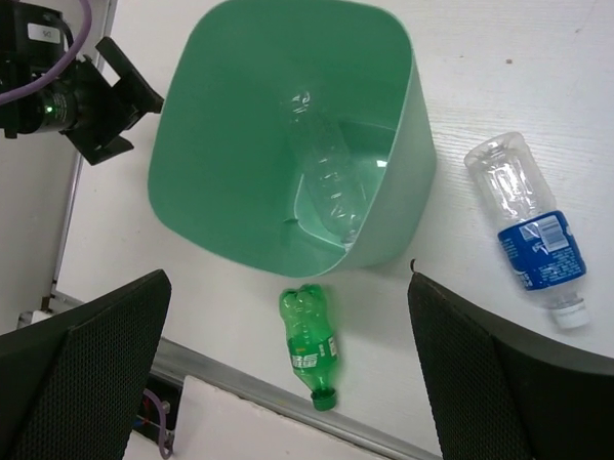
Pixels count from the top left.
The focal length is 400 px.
The depth of point <440, 259> is 49.3 cm.
The estimated depth of point <270, 270> from the camera is 29.7 cm.
Between point <504, 371> and point <475, 194>, the distance is 44.3 cm.
When point <116, 393> and point <504, 371> are compared by camera distance, the farther is point <116, 393>.
